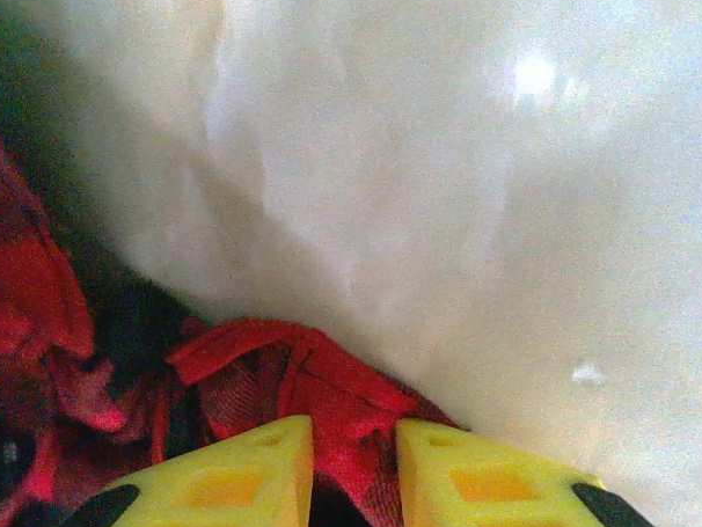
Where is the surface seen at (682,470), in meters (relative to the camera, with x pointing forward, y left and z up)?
(0.068, -0.051, -0.032)

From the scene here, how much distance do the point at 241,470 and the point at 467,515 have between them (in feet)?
0.112

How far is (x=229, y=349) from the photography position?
3.72 inches

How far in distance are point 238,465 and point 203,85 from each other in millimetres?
61

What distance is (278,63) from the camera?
6.6 centimetres

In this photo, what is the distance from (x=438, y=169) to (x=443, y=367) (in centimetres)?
3.6

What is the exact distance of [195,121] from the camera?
79mm

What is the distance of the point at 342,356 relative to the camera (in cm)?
8.8

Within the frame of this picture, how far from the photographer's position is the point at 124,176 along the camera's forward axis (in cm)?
9.5

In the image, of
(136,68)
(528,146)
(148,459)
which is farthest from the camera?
(148,459)

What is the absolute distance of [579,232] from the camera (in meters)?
0.058

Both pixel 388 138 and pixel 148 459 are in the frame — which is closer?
pixel 388 138

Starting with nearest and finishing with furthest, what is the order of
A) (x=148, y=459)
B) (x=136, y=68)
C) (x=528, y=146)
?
(x=528, y=146), (x=136, y=68), (x=148, y=459)

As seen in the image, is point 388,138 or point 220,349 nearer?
point 388,138

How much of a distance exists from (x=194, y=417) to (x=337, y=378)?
0.035 meters

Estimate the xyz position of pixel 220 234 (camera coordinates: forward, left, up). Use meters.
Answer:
(0.090, 0.026, 0.006)

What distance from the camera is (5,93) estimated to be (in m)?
0.100

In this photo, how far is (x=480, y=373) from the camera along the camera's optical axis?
0.253 ft

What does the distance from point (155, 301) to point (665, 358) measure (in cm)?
10.0

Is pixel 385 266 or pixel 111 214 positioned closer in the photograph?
pixel 385 266

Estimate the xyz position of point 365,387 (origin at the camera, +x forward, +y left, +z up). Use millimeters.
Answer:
(87, -3, -24)

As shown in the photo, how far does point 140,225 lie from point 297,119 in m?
0.051

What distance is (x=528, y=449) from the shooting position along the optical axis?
0.081m
